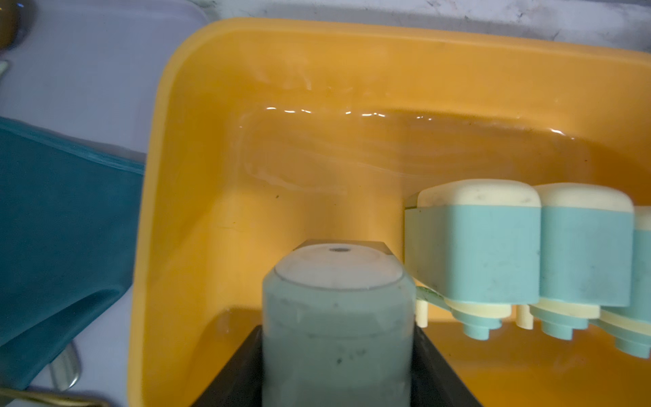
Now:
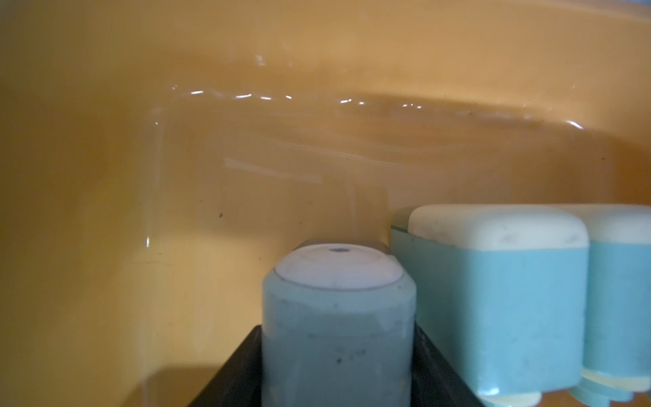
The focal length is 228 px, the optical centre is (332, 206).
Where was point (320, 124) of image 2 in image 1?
[352, 131]
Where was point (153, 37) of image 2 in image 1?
[248, 74]
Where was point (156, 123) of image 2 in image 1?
[238, 130]
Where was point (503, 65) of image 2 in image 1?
[489, 87]
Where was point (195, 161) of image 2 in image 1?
[262, 157]
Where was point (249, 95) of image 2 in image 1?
[302, 110]
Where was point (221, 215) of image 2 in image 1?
[277, 196]
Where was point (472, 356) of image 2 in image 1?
[457, 277]
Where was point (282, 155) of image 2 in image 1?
[323, 153]
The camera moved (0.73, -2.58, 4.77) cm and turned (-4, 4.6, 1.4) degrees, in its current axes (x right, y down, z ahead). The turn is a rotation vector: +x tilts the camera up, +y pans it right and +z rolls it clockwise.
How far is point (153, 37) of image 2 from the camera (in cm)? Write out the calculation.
Match in image 1: (248, 74)
Lens distortion: small, but non-square pixels can throw off triangulation
Estimated depth ≈ 10.6 cm
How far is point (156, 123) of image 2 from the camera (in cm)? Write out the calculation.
Match in image 1: (238, 130)
Lens distortion: small
With the camera's turn undone = (238, 130) rotated by (4, -4.6, -1.4) degrees = (211, 111)
Parallax in x = 211 - 156 = 55 px
Pixels from centre = 211 - 332 = -121 px
Depth = (focal length · move right - pixels from centre · move ahead) / parallax = (228 · 0.73 - (-121) · 4.77) / 55 = (166.44 - (-577.17)) / 55 = 743.61 / 55 = 13.5 cm
